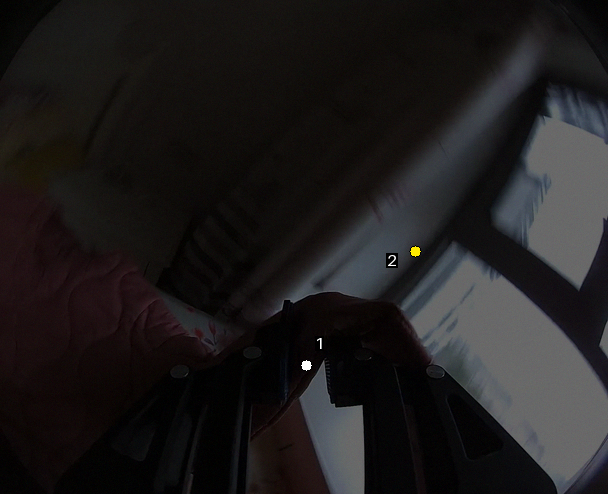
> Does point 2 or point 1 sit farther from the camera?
Point 2.
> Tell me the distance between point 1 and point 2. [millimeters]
About 703 mm.
